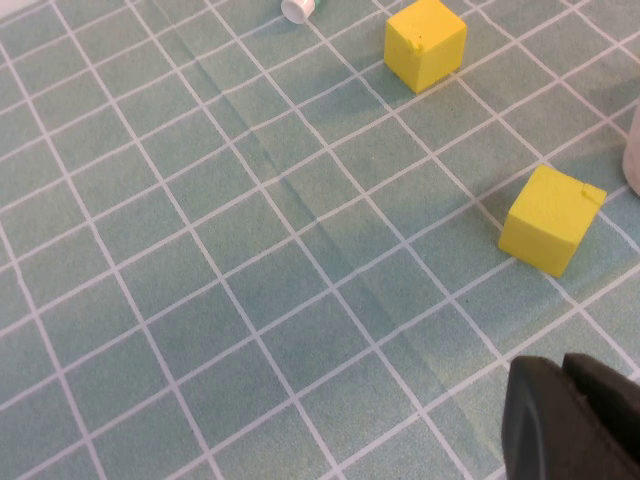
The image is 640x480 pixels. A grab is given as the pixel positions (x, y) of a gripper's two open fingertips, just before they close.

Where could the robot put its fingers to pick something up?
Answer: [[493, 207], [599, 257]]

